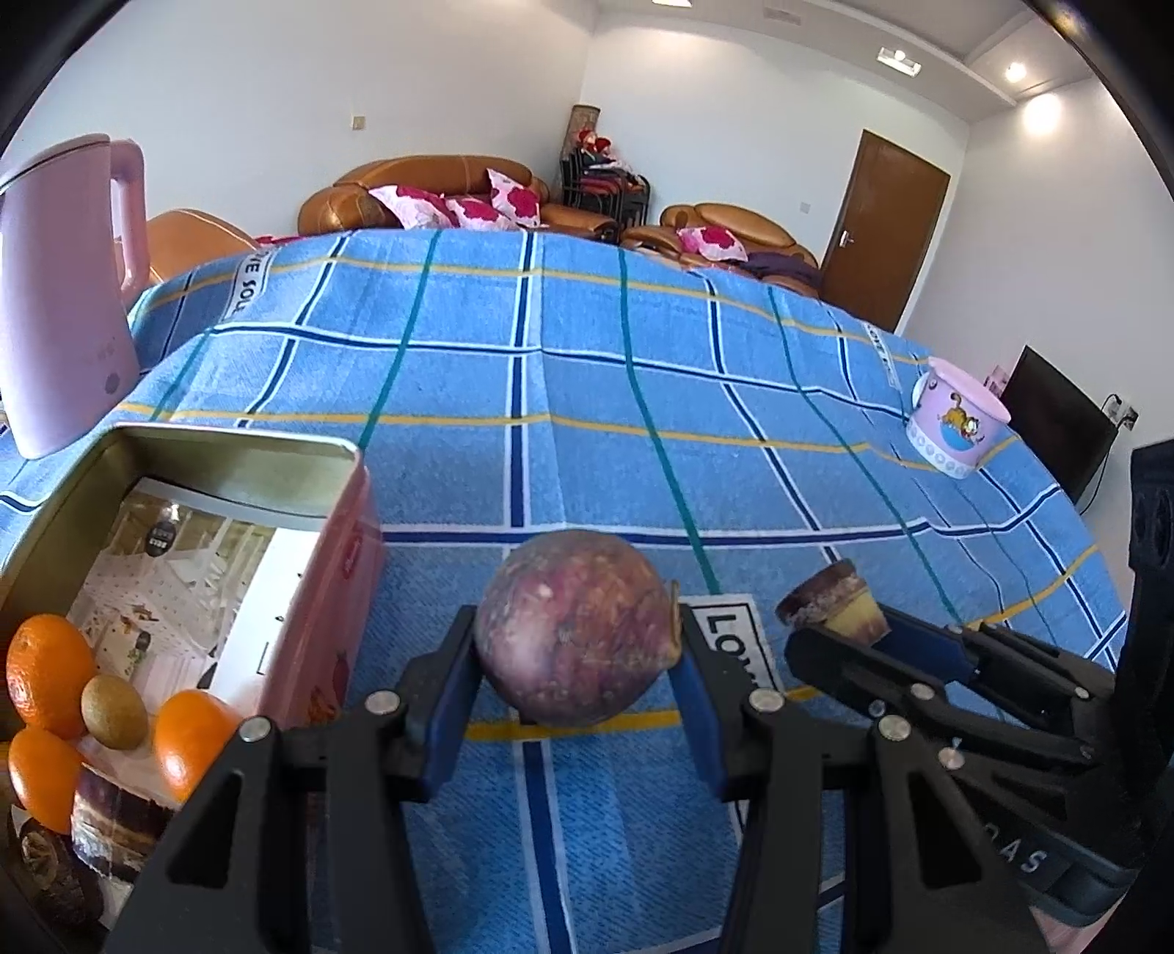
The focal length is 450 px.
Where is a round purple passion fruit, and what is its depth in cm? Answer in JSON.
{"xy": [572, 637], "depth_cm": 8.9}
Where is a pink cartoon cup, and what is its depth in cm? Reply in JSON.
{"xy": [955, 419], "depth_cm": 28.7}
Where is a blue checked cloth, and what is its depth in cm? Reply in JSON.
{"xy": [519, 385], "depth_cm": 25.9}
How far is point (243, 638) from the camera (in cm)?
12.0
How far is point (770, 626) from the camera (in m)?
0.166
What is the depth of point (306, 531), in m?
0.157
